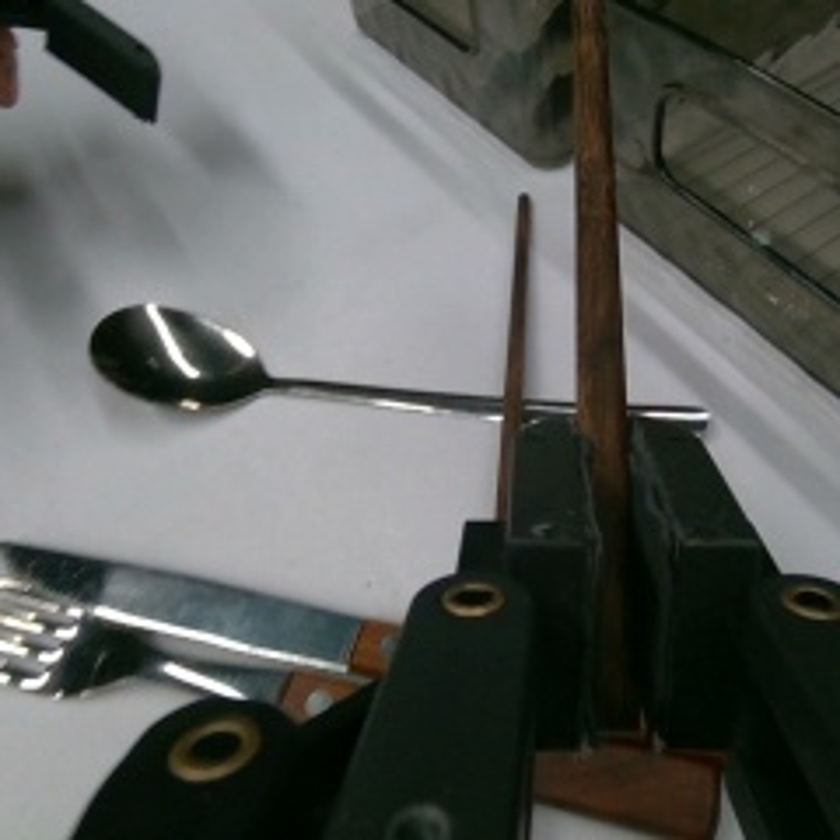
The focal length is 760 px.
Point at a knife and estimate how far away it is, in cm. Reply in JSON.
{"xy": [288, 635], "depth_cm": 18.2}
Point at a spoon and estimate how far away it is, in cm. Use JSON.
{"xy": [169, 355], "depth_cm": 22.9}
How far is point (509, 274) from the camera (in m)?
0.252
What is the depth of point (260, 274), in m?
0.265
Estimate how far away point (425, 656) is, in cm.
6.1
